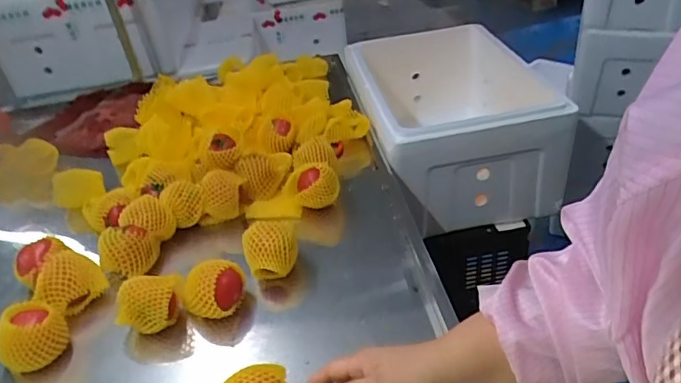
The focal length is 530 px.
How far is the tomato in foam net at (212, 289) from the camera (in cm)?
73.3
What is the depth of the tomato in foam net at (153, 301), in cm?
71.9
